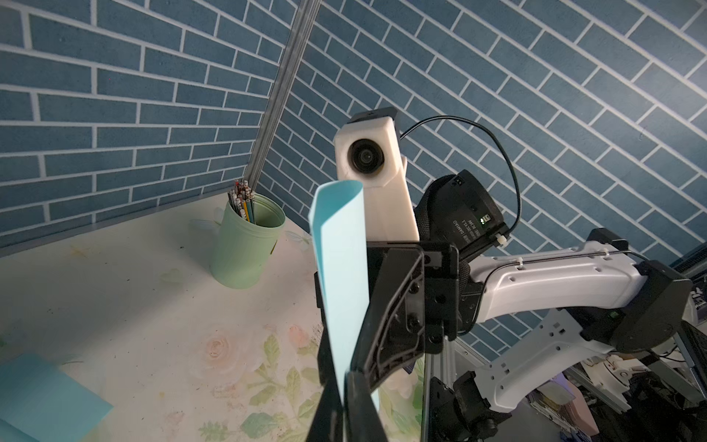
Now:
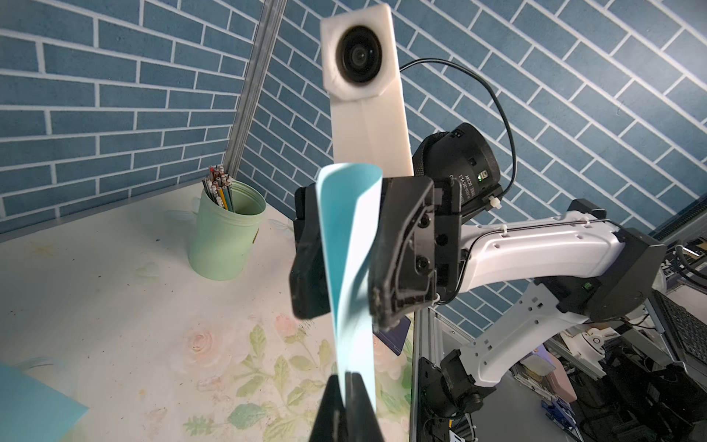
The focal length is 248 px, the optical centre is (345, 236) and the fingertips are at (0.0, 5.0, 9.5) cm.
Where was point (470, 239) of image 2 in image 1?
[485, 271]
